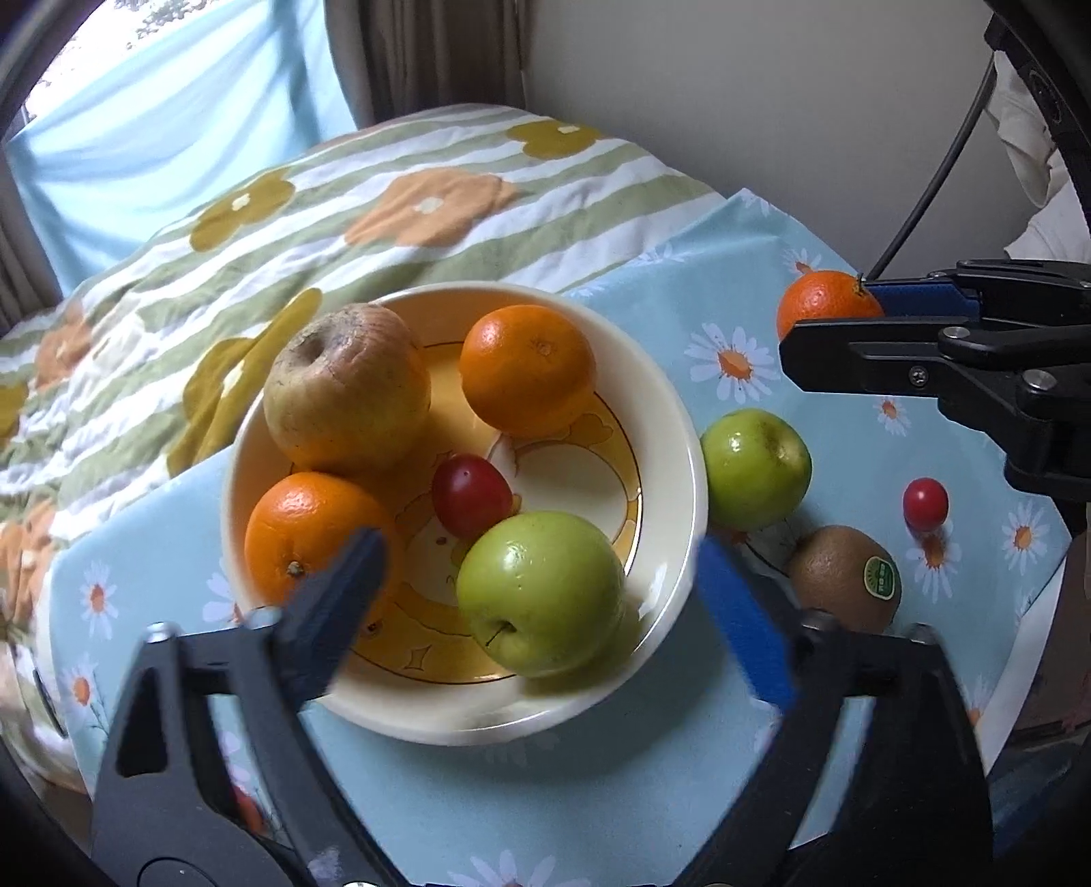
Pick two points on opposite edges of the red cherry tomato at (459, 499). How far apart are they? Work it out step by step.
True size ≈ 2.9 cm
Edges: (437, 516), (500, 472)
Size in the image = √((500 − 437)² + (516 − 472)²) = 77 px
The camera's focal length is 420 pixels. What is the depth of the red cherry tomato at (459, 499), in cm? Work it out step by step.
Depth = focal length × true size ÷ size in the image = 420 × 2.9 ÷ 77 = 15.8 cm
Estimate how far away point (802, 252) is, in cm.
29.7
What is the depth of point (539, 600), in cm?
10.3
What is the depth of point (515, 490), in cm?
17.6
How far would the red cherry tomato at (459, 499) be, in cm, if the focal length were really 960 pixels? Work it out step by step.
Depth = focal length × true size ÷ size in the image = 960 × 2.9 ÷ 77 = 36.2 cm
